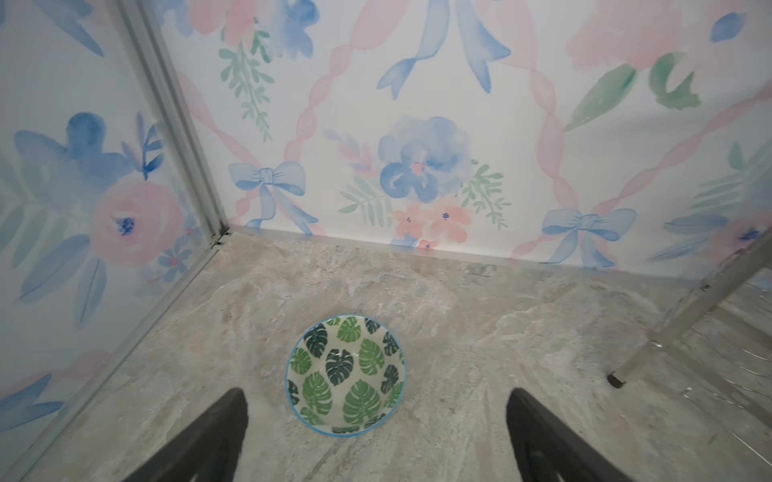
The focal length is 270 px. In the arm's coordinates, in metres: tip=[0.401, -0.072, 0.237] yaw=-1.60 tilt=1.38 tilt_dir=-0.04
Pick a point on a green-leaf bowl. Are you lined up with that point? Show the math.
Green-leaf bowl: pixel (346, 376)
Where the gripper would land if lowered vertically: below the image
Gap right in the image ~ -0.028 m
Gap up in the image ~ 0.123 m
Image right, in the arm's axes = (cos(yaw), sin(yaw)) = (cos(-1.60), sin(-1.60)) = (-0.029, -1.000)
Image up, in the arm's axes = (-sin(yaw), cos(yaw)) = (1.000, -0.029)
Move = gap right * image right + gap up * image up = -0.028 * (-0.029, -1.000) + 0.123 * (1.000, -0.029) = (0.124, 0.024) m
Goal = tip + move = (0.401, -0.072) + (0.124, 0.024) = (0.525, -0.048) m
Distance to move = sqrt(0.124**2 + 0.024**2) = 0.126 m
Lined up (within 0.02 m)? 0.126 >= 0.02, so no
